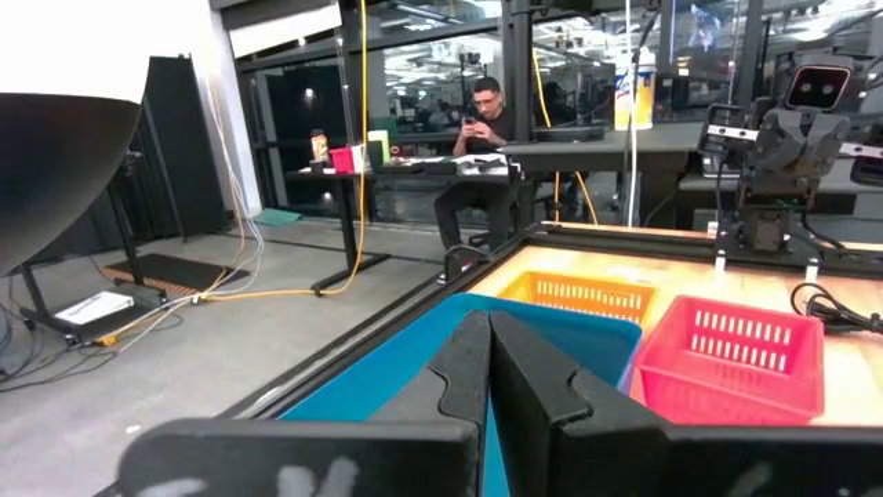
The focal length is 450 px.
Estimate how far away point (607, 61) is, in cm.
318.9
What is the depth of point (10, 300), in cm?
291.9
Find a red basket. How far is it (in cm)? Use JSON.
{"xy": [727, 361], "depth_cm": 42.5}
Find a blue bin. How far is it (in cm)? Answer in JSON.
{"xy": [596, 338], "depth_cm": 39.9}
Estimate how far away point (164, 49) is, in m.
3.809
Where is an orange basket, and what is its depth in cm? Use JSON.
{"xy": [614, 298], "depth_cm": 50.0}
